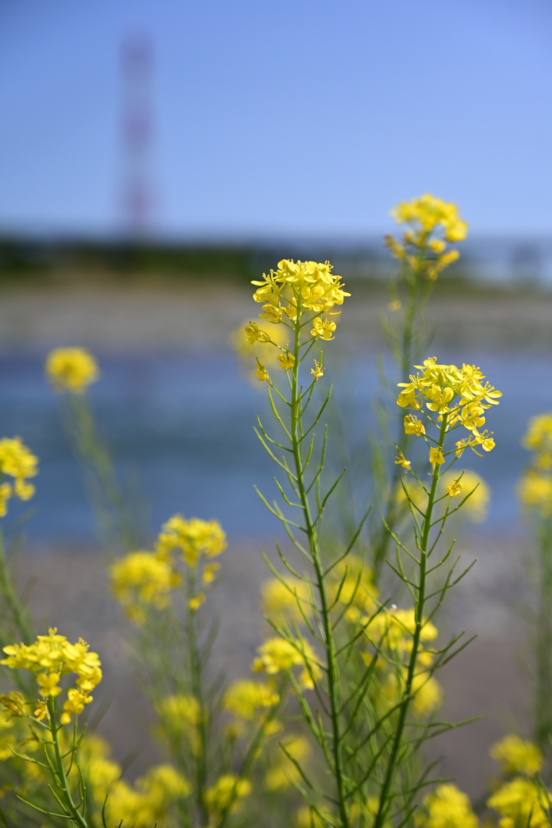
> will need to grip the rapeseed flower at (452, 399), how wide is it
The rapeseed flower at (452, 399) is approximately 5.9 cm in width.
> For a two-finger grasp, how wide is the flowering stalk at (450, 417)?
The width across the flowering stalk at (450, 417) works out to 5.5 cm.
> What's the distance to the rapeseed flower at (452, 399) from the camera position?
Judging by eye, the rapeseed flower at (452, 399) is 42.0 cm from the camera.
